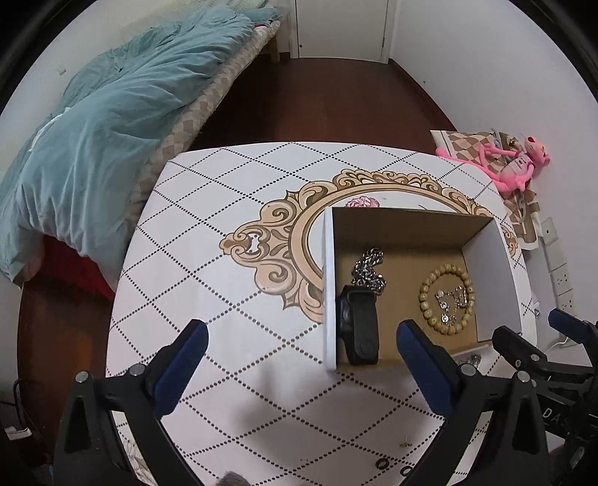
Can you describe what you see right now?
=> I see a patterned white tabletop with an open box holding a black watch-like item and some jewelry, with gripper parts in front and a bed and a door in the background.
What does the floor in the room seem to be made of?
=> It seems to be made of dark reddish-brown wood.
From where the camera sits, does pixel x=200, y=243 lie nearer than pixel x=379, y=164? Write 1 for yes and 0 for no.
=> 1
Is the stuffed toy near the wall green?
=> No, it's pink.
